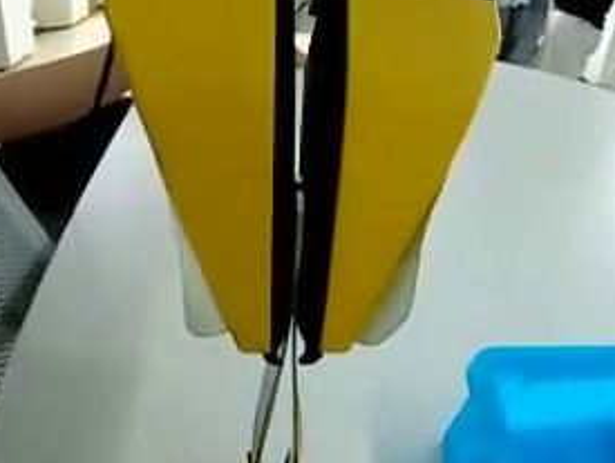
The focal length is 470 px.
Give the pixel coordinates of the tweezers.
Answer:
[273, 426]

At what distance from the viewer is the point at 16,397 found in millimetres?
175

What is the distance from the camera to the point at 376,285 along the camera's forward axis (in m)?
0.06

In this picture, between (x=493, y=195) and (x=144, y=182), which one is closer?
(x=144, y=182)

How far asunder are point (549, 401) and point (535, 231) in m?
0.18

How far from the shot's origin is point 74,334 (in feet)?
0.68

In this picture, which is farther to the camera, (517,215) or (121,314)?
(517,215)

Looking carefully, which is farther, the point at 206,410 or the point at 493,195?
the point at 493,195

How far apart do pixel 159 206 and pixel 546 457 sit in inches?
10.41

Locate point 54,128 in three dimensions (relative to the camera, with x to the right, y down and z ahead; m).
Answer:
(-0.279, -0.119, 0.468)

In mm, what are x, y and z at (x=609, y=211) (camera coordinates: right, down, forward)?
(269, -22, 361)

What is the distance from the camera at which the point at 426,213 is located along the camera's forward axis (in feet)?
0.18

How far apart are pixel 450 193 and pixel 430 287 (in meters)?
0.11

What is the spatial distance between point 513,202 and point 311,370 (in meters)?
0.23

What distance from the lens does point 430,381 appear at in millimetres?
210

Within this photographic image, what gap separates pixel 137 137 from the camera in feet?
1.22

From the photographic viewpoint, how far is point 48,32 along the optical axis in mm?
3346

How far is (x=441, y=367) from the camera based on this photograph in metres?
0.22
